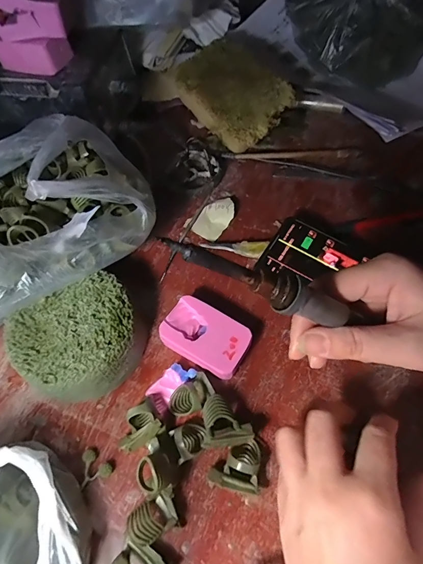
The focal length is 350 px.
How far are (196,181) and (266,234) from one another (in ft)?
0.347

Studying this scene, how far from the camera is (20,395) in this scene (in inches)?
11.54

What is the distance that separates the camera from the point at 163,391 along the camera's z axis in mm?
285

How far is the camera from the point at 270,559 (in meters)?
0.233

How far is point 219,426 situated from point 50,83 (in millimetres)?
376

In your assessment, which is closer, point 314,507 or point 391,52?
point 314,507

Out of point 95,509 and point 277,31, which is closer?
point 95,509

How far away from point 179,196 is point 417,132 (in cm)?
29.5

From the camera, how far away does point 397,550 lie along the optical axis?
0.564 ft

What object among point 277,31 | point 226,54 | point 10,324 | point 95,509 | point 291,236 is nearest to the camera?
point 95,509

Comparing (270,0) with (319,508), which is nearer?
(319,508)

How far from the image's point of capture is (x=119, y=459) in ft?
0.870

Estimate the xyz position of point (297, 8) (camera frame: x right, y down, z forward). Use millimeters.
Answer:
(108, -342, 440)

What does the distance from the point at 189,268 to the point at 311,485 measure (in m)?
0.211

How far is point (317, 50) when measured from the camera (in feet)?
1.449

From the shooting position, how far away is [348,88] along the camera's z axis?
461 mm

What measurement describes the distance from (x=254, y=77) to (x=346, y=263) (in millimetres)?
244

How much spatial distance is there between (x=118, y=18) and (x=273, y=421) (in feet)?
1.457

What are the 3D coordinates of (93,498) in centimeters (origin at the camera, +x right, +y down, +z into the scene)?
(-8.6, 15.8, 25.6)

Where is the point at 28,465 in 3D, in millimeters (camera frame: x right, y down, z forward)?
(-77, 77, 148)

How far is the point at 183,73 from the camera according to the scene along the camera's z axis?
42.3 cm

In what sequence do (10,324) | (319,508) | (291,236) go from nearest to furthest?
(319,508) < (10,324) < (291,236)

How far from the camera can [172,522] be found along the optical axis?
0.235m
